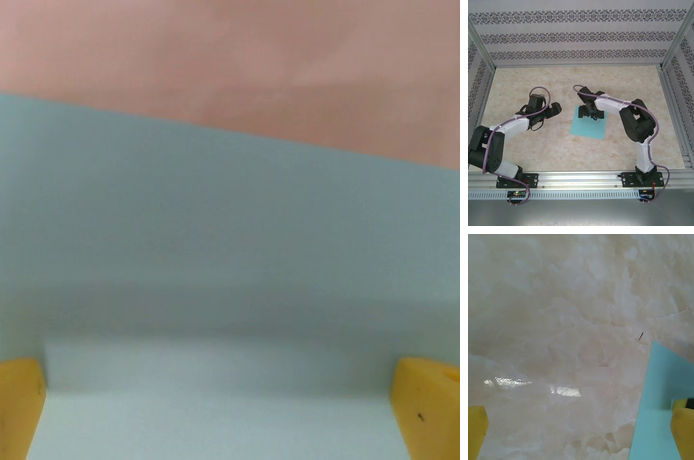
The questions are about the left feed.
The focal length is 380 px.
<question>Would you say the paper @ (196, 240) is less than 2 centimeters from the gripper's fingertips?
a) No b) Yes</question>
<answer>a)</answer>
